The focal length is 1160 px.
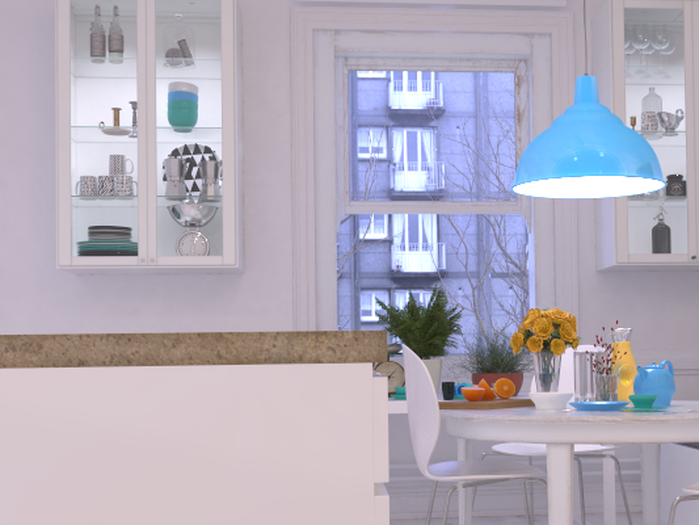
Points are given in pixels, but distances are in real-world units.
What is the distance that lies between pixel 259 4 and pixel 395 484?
99.1 inches

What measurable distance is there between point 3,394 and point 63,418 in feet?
0.28

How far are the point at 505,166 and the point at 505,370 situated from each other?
1395mm

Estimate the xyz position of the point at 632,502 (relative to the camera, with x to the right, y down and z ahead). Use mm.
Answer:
(1450, 1227, 5815)

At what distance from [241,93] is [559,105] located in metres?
1.62

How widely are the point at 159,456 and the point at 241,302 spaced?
429 cm

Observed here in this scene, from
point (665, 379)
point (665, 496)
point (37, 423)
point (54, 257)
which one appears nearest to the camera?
point (37, 423)

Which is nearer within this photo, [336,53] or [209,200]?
[209,200]

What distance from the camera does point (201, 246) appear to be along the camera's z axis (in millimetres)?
5508

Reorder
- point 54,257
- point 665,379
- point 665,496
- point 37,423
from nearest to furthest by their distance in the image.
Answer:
point 37,423 → point 665,379 → point 665,496 → point 54,257

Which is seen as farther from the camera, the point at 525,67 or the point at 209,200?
the point at 525,67

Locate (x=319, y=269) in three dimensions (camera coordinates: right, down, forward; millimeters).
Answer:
(-149, 38, 5943)

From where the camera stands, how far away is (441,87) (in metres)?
6.15

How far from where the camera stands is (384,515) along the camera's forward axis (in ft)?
5.25

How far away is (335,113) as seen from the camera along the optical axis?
6.11 meters

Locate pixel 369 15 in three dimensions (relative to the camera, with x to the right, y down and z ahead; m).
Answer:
(0.11, -1.26, 6.01)

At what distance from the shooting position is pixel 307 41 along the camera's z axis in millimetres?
6003

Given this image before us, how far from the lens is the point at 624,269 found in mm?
5849

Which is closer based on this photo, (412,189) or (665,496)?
(665,496)

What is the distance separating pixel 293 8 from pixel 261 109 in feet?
1.76

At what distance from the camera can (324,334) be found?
1621 millimetres

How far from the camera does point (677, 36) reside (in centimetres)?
564

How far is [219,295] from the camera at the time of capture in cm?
589
